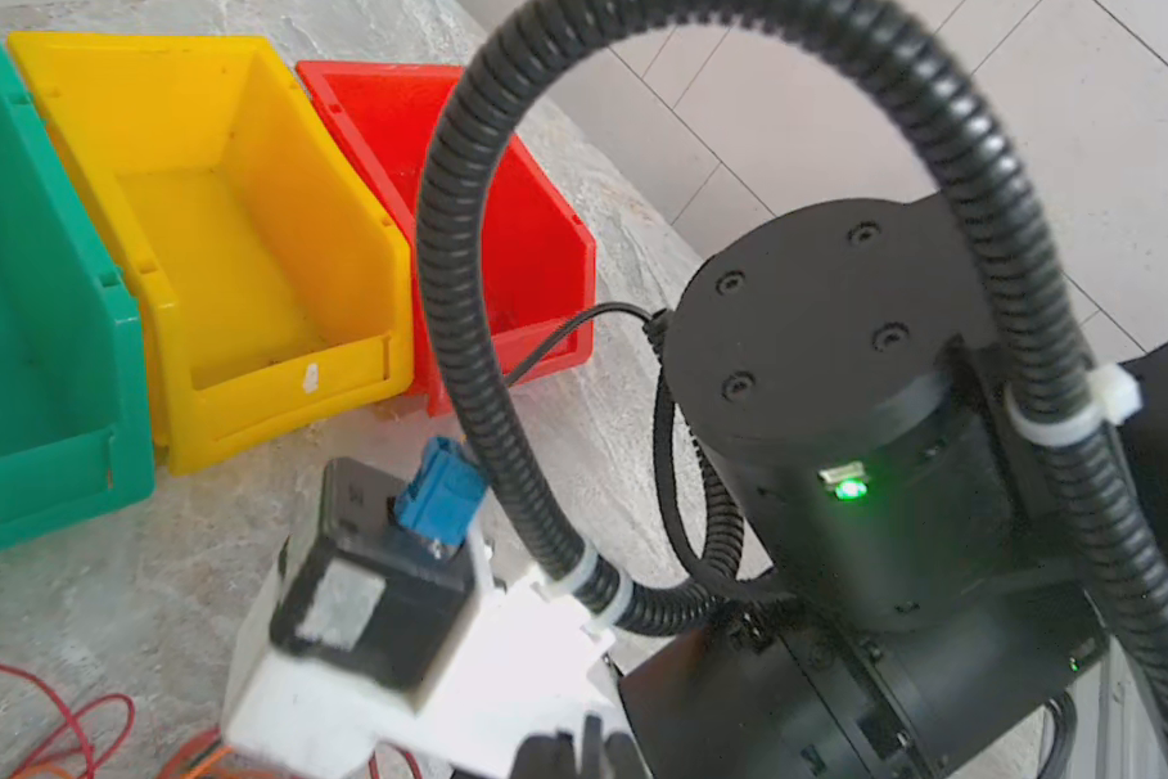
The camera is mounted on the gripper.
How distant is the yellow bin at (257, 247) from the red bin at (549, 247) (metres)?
0.155m
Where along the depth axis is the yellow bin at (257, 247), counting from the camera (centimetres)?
44.7cm
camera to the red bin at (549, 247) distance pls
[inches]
19.2in
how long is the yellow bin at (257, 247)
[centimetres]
17.7cm
